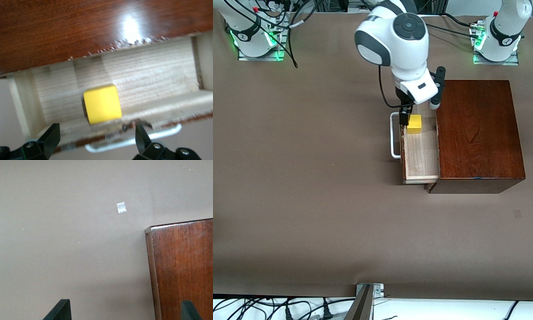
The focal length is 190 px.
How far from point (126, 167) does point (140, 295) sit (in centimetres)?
38.6

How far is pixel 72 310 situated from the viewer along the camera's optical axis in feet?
1.94

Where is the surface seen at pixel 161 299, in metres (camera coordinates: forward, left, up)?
(0.351, -0.105, -0.115)

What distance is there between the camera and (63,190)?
1.935 feet

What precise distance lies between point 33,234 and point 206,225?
49.0 cm

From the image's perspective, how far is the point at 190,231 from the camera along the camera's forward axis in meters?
0.34

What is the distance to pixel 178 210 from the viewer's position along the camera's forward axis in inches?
21.43

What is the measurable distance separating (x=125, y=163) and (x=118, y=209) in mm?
135

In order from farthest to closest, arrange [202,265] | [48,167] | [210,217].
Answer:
[48,167] → [210,217] → [202,265]

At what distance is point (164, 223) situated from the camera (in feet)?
1.81

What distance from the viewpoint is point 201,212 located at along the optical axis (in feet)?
1.76

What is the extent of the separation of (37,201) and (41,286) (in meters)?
0.27

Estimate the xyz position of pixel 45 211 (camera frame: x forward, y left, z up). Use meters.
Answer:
(0.598, 0.187, 0.087)

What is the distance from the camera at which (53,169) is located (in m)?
0.59

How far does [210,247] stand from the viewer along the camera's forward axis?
1.110ft

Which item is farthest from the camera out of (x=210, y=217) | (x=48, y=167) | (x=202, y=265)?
(x=48, y=167)

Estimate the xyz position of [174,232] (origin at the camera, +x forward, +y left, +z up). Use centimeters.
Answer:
(34.6, -12.8, 1.5)

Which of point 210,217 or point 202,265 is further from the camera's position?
point 210,217

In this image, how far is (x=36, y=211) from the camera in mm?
602

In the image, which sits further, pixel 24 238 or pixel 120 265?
pixel 24 238

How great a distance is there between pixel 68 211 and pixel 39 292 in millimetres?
268

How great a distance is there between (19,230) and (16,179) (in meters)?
0.15

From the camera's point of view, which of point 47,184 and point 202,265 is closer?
point 202,265
